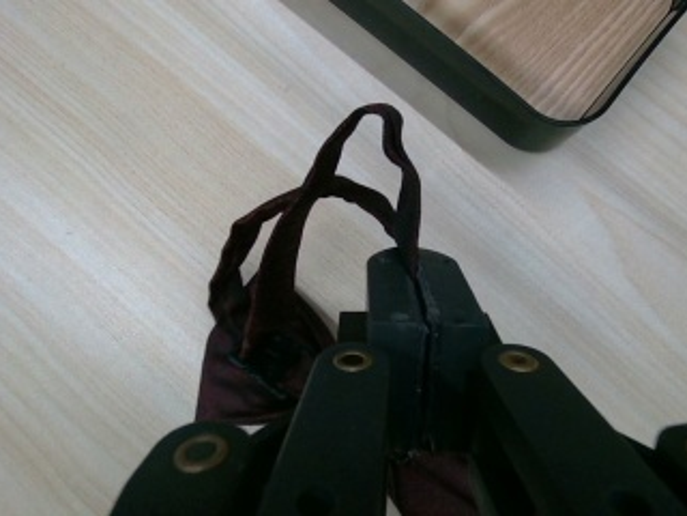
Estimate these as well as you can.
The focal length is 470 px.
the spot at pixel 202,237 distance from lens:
0.186 m
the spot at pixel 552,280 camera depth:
0.179 m
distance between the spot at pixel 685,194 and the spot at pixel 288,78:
0.169 m
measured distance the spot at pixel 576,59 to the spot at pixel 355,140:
0.097 m
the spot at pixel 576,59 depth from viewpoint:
0.185 m
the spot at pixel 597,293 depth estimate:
0.178 m
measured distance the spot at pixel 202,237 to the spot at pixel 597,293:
0.156 m
